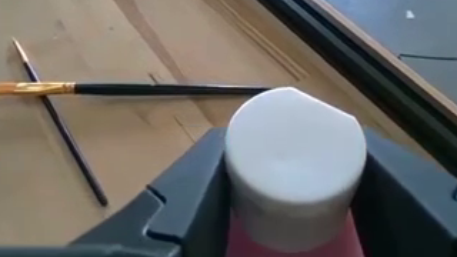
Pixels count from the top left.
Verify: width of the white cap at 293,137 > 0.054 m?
no

